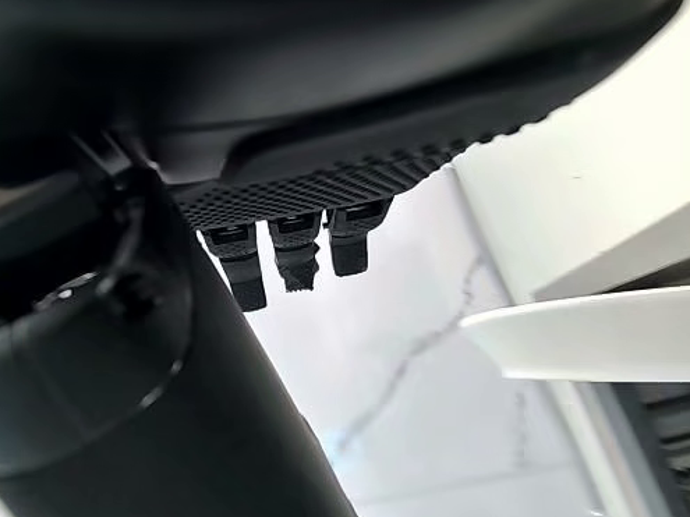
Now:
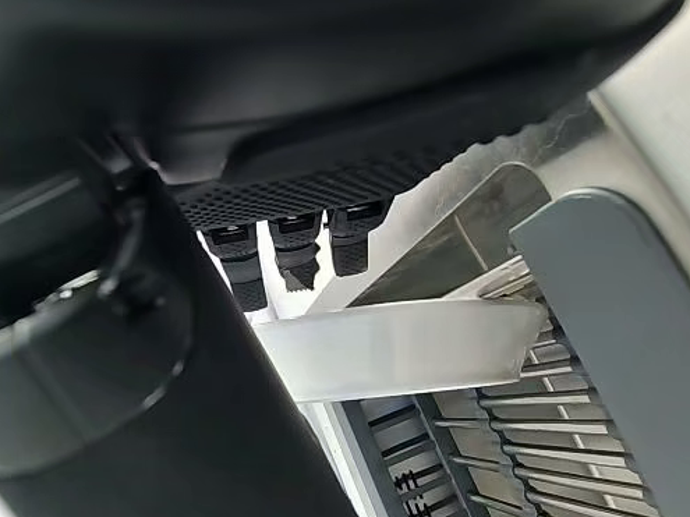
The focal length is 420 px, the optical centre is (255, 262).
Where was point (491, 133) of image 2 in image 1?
on the gripper
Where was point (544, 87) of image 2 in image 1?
on the gripper
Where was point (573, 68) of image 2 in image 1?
on the gripper
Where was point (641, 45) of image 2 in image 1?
on the gripper
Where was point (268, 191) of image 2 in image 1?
on the gripper
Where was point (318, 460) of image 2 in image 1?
on the gripper
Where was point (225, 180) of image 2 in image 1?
on the gripper
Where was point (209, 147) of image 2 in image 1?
on the gripper
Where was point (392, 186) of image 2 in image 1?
on the gripper
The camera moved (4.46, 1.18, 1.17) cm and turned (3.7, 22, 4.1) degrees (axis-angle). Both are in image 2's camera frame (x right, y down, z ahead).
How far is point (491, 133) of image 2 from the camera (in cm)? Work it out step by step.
Same point in image 1: it moves with the camera, so can't triangulate
Estimated depth ≈ 7.1 cm
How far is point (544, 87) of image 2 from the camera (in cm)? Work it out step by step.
Same point in image 1: it moves with the camera, so can't triangulate
Estimated depth ≈ 6.3 cm
